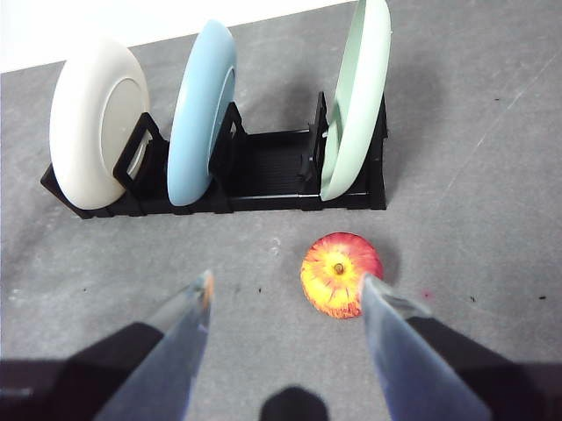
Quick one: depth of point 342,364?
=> 34.0 cm
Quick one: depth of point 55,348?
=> 42.3 cm
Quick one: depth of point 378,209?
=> 41.8 cm
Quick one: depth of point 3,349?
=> 44.0 cm
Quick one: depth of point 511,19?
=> 53.9 cm
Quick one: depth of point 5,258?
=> 53.0 cm
